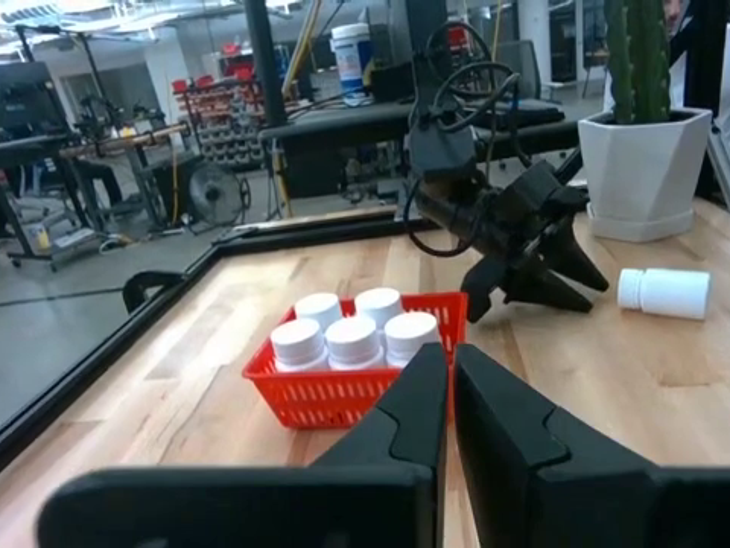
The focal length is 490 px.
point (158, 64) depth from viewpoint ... 371 cm.
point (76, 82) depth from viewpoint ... 350 cm.
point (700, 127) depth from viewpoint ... 50 cm.
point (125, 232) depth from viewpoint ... 369 cm.
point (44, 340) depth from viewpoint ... 241 cm.
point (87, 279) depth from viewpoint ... 307 cm.
